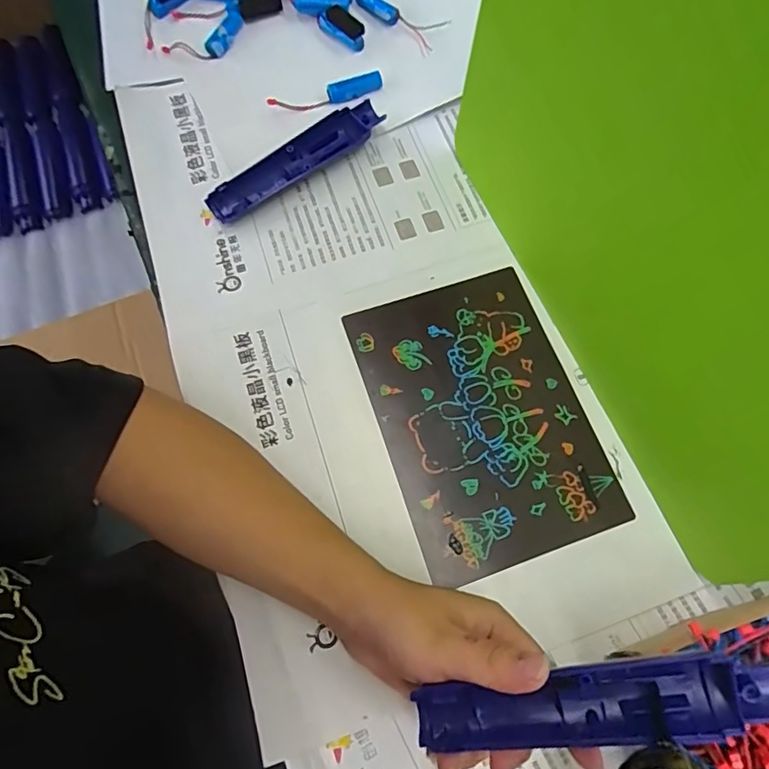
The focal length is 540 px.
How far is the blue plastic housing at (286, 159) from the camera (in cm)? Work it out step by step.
Endpoints: (210, 211), (376, 112)
Actual span ≈ 16.7 cm
Span in the image = √((376 - 210)² + (211 - 112)²) = 193 px
Distance from the camera = focal length × actual span / span in the image = 540 × 16.7 / 193 = 46.7 cm
